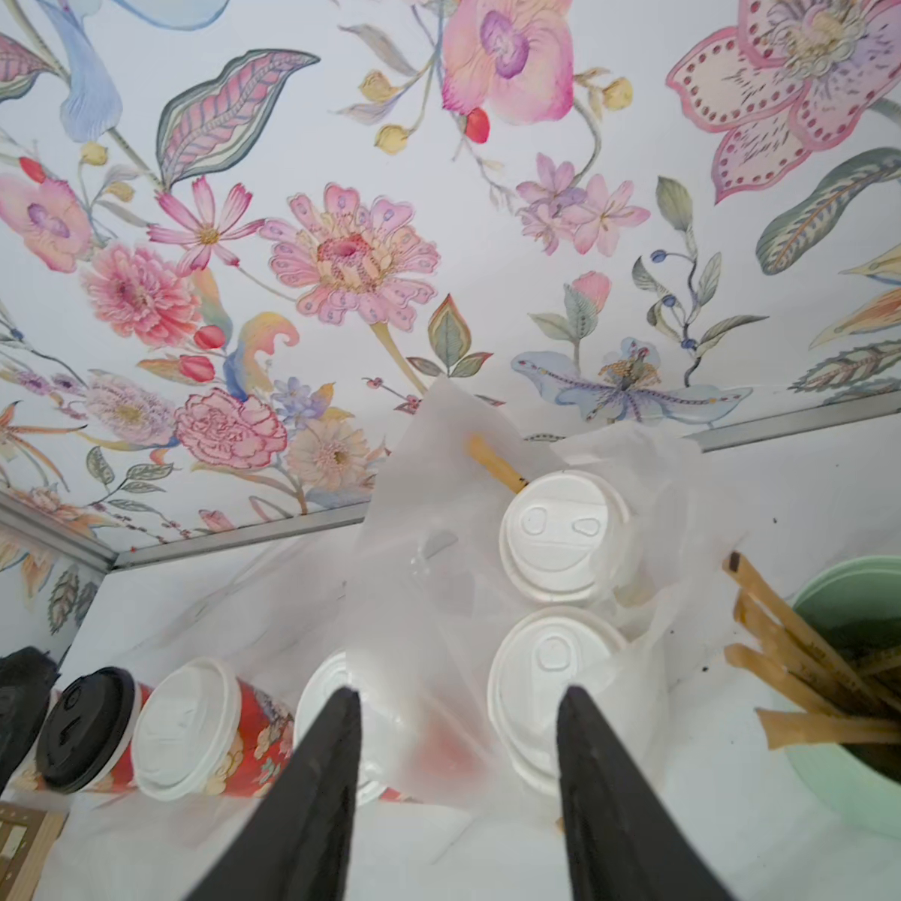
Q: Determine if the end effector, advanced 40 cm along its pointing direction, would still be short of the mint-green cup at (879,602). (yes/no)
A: no
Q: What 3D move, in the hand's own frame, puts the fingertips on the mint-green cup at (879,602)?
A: right 0.238 m, then down 0.119 m, then forward 0.154 m
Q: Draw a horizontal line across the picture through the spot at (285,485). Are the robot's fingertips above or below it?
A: below
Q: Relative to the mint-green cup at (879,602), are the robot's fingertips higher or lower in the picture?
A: lower
